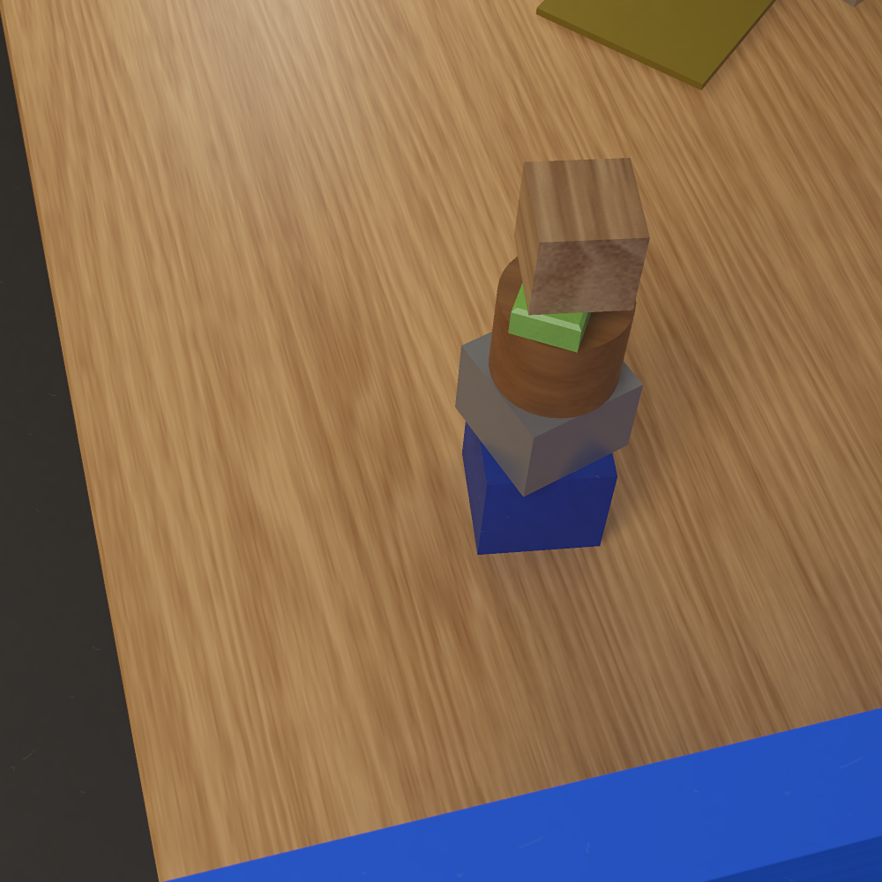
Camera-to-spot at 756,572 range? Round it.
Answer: 68 centimeters
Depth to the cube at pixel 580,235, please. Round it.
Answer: 53 centimeters
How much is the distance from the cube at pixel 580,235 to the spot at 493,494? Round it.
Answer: 14 centimeters
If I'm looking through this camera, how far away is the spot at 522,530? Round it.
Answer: 66 centimeters
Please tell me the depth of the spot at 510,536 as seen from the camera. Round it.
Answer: 67 centimeters
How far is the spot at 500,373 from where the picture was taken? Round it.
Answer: 60 centimeters
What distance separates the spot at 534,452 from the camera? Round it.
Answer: 61 centimeters
